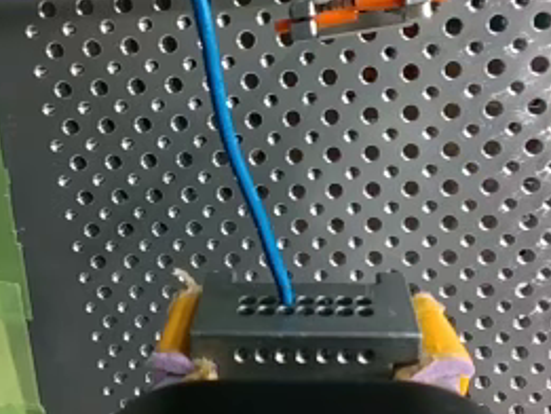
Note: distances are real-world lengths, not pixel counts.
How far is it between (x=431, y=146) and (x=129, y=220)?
0.172m

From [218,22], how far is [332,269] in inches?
5.70

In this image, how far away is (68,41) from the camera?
33.2 centimetres

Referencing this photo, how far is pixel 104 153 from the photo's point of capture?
0.351 meters

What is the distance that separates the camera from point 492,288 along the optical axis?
345mm

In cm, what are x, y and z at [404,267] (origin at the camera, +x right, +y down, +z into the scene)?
(7.1, 3.3, 34.9)

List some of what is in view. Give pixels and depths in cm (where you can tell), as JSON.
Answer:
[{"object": "connector", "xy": [302, 317]}, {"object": "orange-clipped post", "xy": [362, 9], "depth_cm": 15.0}]

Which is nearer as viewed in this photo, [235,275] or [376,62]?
[376,62]

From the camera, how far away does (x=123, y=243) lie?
1.209 ft

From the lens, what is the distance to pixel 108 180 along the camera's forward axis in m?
0.356

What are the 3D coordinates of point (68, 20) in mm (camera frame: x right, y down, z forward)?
(-104, -94, 328)

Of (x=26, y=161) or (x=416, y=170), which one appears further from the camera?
(x=26, y=161)

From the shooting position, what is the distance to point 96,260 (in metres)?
0.378

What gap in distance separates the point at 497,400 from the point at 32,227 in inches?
11.42

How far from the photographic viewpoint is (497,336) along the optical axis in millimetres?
357

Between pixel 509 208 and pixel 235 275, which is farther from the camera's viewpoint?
pixel 235 275

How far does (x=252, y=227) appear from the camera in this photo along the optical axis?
353 millimetres

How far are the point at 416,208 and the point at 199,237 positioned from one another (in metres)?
0.122
